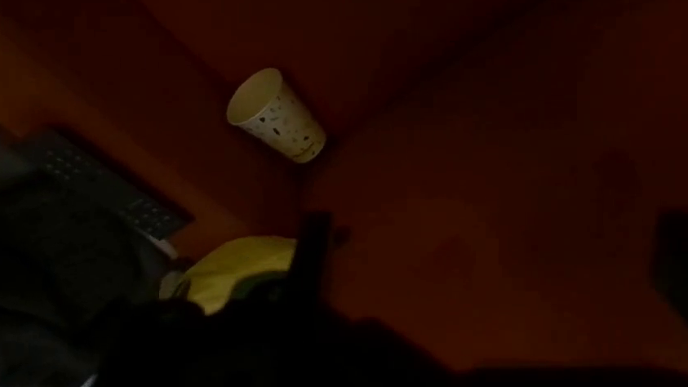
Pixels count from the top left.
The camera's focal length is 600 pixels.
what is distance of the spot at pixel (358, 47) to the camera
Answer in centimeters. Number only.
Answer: 72.7
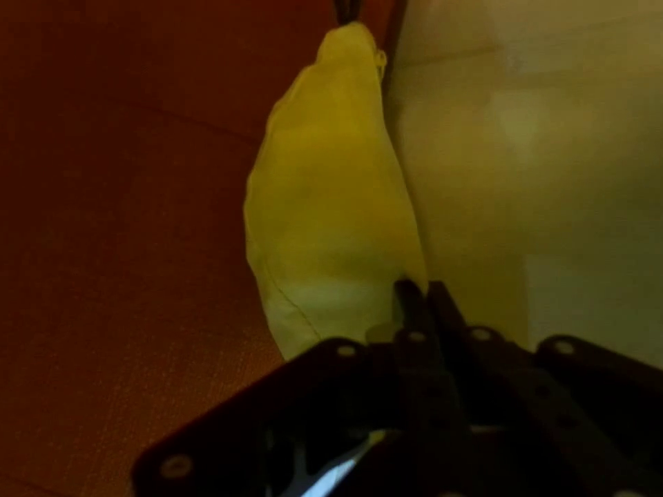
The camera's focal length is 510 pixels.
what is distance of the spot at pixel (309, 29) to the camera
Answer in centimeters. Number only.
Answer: 24.2
